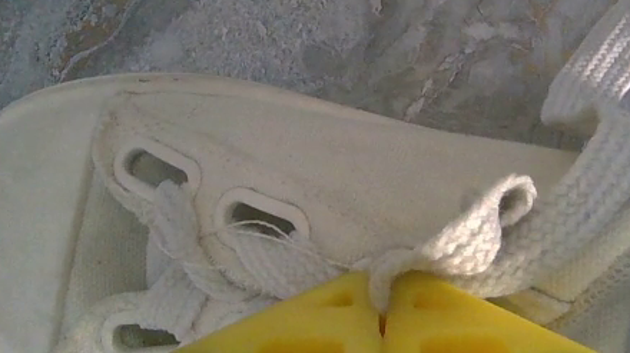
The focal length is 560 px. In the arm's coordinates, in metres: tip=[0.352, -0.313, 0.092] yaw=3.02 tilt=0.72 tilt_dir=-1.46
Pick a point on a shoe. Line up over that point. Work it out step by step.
Shoe: at (128, 213)
Spot straight below the gripper: (432, 278)
Error right in the picture ~ -0.063 m
Error up in the picture ~ 0.016 m
Picture right, in the arm's axes = (cos(yaw), sin(yaw)) = (cos(3.02), sin(3.02)) = (-0.993, 0.121)
Picture up, in the arm's axes = (-sin(yaw), cos(yaw)) = (-0.121, -0.993)
Move = error right * picture right + error up * picture up = -0.063 * (-0.993, 0.121) + 0.016 * (-0.121, -0.993) = (0.061, -0.024) m
New position = tip + move = (0.352, -0.313) + (0.061, -0.024) = (0.413, -0.337) m
Distance to move = sqrt(0.061**2 + (-0.024)**2) = 0.066 m
Lined up already (within 0.02 m)? 0.066 >= 0.02, so no
